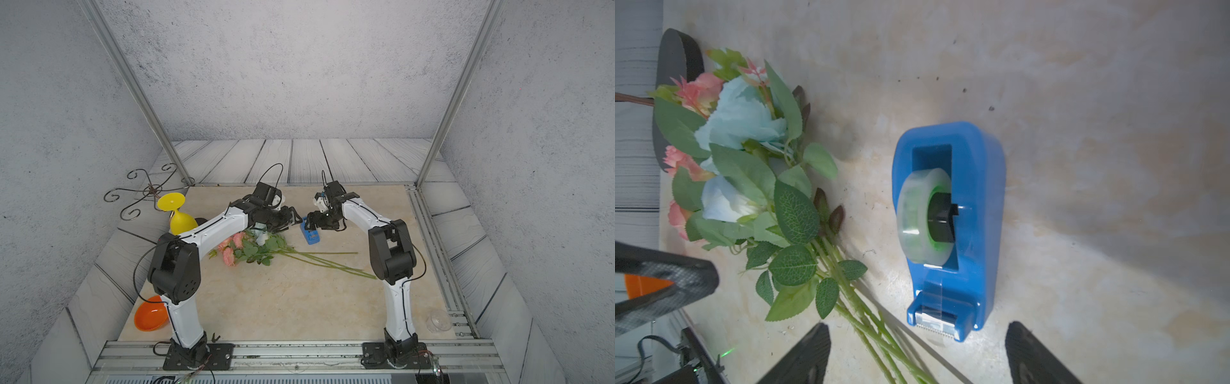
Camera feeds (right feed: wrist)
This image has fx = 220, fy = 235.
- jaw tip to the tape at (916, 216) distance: 4.3 centimeters
